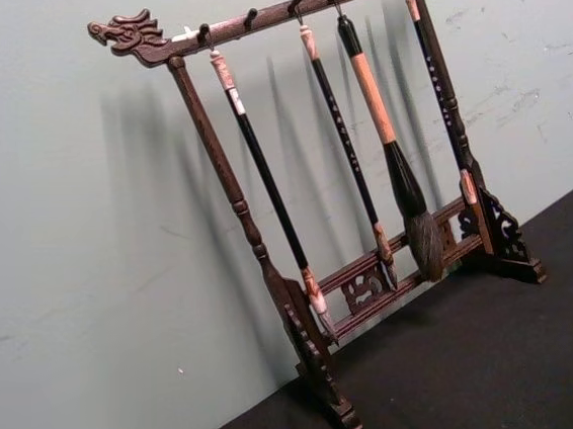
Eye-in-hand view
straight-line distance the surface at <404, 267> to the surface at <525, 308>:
0.117 m
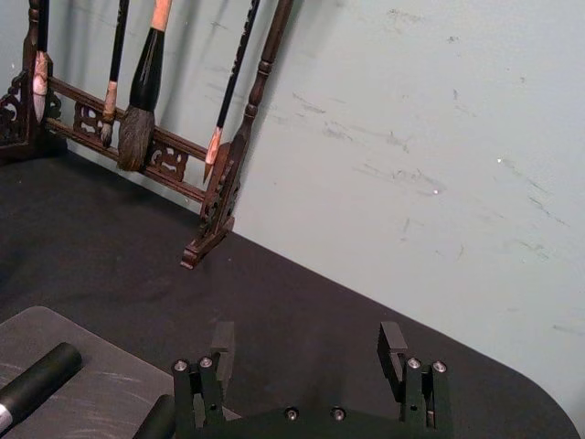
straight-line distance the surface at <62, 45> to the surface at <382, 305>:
0.498 m
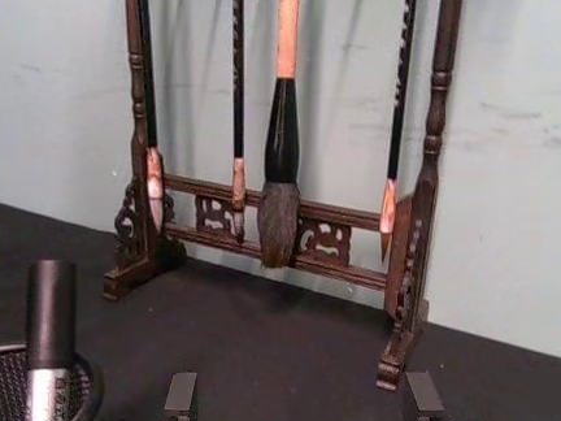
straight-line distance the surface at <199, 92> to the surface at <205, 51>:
0.038 m
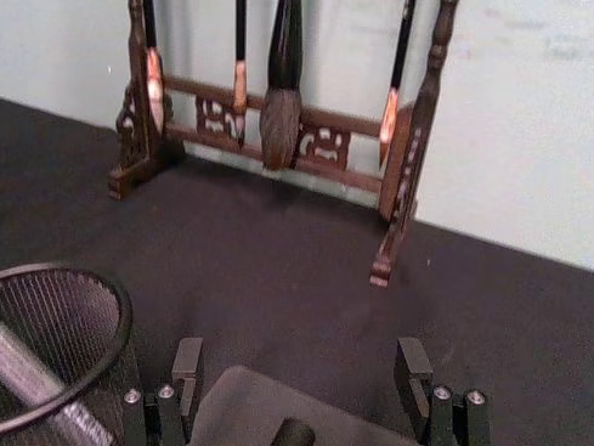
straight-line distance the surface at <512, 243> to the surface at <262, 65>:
0.265 m
